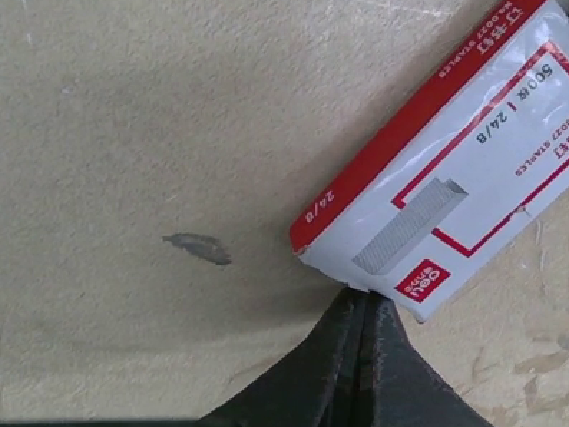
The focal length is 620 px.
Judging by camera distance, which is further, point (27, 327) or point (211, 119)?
point (27, 327)

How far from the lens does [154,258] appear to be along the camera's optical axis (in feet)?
0.439

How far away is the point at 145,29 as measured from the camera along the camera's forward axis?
0.107 metres

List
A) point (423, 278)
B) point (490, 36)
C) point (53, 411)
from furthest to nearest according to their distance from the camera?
point (53, 411) → point (423, 278) → point (490, 36)

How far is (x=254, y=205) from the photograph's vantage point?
0.130 metres

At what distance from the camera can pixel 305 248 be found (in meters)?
0.125

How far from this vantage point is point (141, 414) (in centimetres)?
16.0

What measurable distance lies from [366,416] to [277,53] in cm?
6.6

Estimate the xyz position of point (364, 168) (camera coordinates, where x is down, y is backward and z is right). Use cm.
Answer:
(-0.9, -12.1, 1.6)

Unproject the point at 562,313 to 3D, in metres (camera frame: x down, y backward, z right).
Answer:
(0.029, -0.168, 0.081)

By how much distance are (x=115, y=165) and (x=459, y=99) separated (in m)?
0.064

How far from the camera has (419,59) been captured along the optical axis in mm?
116

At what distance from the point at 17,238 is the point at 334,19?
2.84 inches

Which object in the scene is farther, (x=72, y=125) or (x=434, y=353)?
(x=434, y=353)

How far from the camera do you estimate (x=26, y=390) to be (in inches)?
5.86

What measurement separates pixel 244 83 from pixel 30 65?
3.4 cm

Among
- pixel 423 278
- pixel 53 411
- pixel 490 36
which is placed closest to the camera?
pixel 490 36

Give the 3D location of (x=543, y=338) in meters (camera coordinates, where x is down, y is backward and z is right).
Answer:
(0.037, -0.173, 0.077)

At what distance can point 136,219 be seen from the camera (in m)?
0.128

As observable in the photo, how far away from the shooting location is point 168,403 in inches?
6.29

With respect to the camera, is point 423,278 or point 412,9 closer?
point 412,9

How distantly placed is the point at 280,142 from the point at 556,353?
0.116 meters

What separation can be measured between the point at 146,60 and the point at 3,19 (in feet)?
0.070
